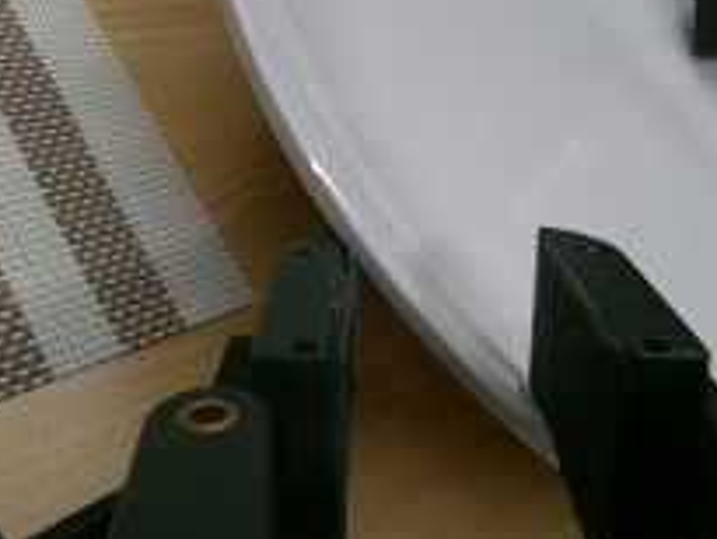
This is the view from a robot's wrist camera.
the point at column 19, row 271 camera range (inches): 4.7
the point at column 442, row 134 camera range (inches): 6.4
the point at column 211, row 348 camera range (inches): 5.1
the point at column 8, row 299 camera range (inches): 4.6
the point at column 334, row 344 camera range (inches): 3.1
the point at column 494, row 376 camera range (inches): 3.9
